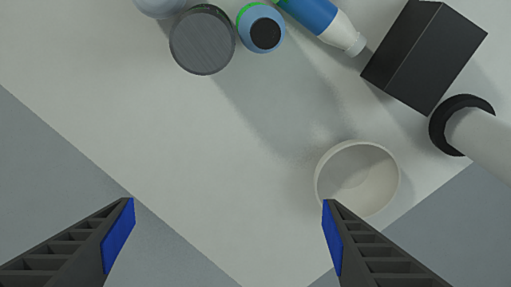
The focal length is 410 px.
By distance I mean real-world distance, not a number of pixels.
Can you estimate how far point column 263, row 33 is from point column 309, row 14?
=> 111 millimetres.
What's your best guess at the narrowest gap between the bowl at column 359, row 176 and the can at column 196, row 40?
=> 191 millimetres.
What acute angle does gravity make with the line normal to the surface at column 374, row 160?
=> 34°.
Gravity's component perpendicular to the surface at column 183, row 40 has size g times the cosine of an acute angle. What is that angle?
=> 0°.
